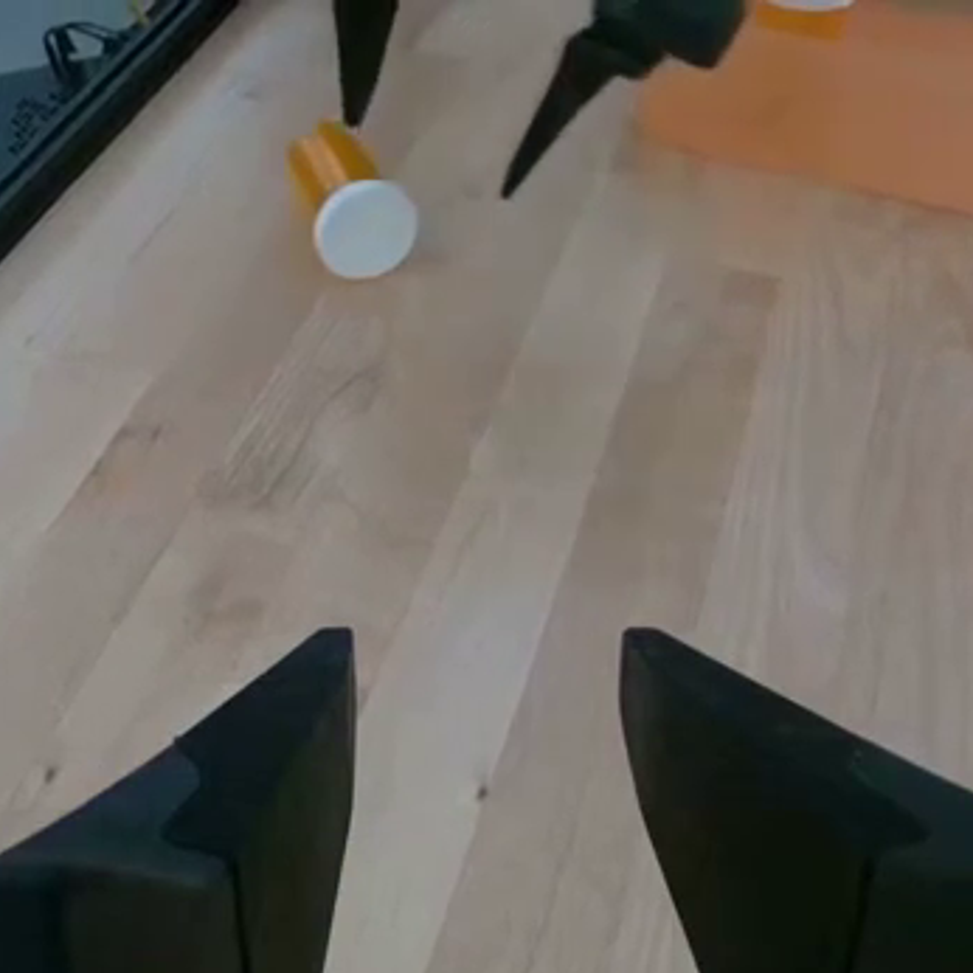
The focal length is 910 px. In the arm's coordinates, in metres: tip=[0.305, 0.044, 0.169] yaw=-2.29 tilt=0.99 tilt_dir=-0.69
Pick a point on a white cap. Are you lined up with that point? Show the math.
White cap: at (366, 220)
Spot straight below the gripper: (478, 962)
Gap right in the picture ≈ -0.037 m
Gap up in the picture ≈ 0.284 m
Picture right, in the arm's axes = (cos(yaw), sin(yaw)) = (cos(-2.29), sin(-2.29)) = (-0.659, -0.752)
Picture up, in the arm's axes = (-sin(yaw), cos(yaw)) = (0.752, -0.659)
Move = gap right · picture right + gap up · picture up = -0.037 · (-0.659, -0.752) + 0.284 · (0.752, -0.659) = (0.238, -0.159) m
New position = tip + move = (0.305, 0.044) + (0.238, -0.159) = (0.543, -0.115) m
Distance to move = √(0.238² + (-0.159)²) = 0.286 m
Lined up (within 0.02 m)? 0.286 ≥ 0.02, so no
